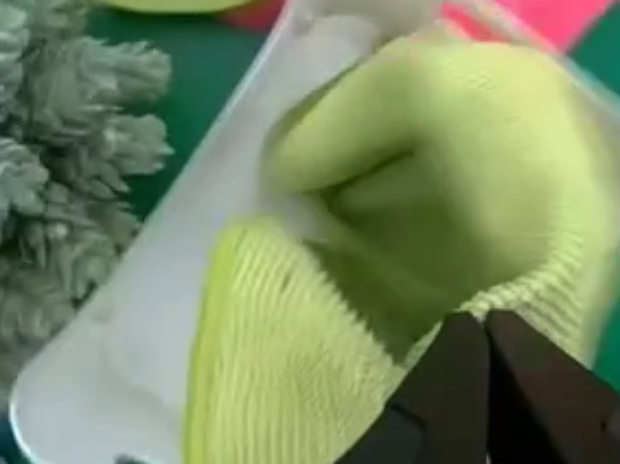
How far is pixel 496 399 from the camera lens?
0.084 metres

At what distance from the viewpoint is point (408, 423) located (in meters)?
0.069

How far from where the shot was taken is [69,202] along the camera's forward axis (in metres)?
0.202

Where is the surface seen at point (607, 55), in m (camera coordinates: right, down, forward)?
(0.138, -0.082, 0.313)

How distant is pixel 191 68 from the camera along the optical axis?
300 millimetres

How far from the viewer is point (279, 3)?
0.283 meters

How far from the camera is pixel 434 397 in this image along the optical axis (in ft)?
0.246

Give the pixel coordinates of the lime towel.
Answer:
[408,261]

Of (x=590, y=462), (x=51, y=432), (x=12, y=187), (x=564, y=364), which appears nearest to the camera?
(x=590, y=462)

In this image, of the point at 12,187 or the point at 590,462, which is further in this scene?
the point at 12,187

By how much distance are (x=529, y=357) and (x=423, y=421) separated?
2.1 centimetres

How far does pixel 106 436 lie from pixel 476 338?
18.3cm

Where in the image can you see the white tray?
(123,370)

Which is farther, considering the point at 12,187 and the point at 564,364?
the point at 12,187

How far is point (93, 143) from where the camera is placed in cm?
20.2

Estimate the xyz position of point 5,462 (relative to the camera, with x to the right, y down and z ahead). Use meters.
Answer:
(-0.116, 0.090, 0.291)

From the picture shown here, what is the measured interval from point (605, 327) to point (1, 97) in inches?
10.38

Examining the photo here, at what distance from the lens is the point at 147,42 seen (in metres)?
0.299

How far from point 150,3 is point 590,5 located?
17.5 cm
